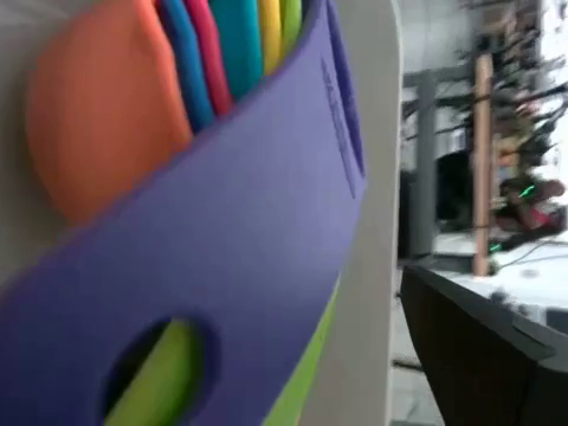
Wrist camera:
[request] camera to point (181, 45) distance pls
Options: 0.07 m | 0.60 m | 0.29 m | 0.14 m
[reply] 0.07 m
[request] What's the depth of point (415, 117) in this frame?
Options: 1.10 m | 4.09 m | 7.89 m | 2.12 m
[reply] 2.12 m
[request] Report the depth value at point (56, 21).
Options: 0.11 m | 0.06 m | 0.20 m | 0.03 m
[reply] 0.11 m
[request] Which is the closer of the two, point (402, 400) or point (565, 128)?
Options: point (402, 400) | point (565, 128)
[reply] point (565, 128)
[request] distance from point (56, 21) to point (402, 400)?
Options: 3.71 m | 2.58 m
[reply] 3.71 m
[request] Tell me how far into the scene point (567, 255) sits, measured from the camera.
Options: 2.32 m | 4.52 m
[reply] 2.32 m
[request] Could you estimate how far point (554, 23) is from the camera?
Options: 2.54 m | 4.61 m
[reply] 2.54 m
